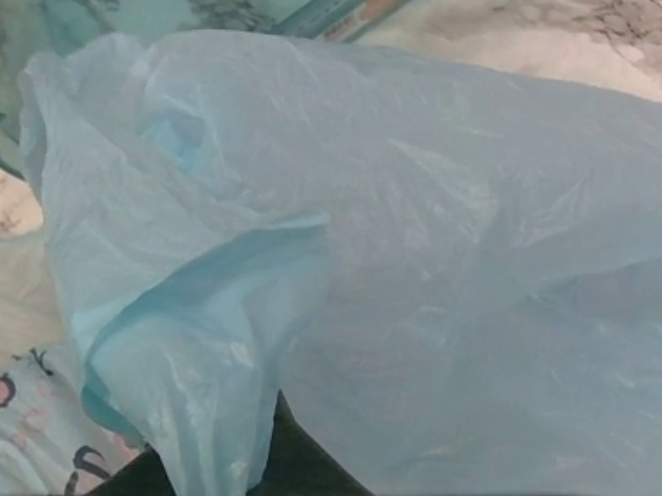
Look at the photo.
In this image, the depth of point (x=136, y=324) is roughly 10 cm.
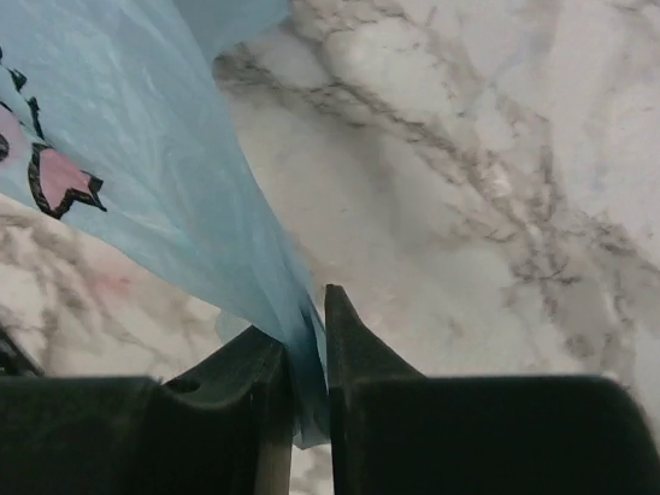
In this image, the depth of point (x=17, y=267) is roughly 35 cm.
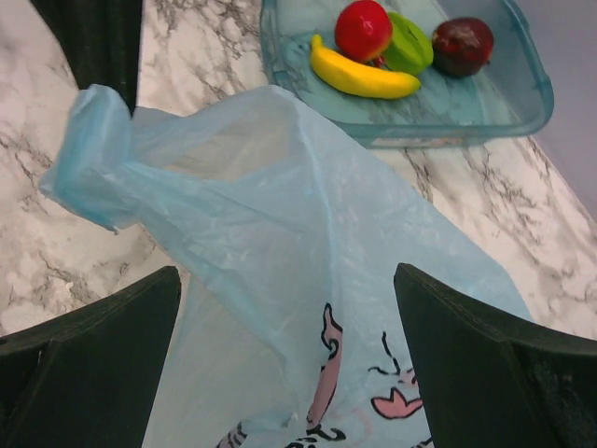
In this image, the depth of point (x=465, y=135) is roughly 42 cm.
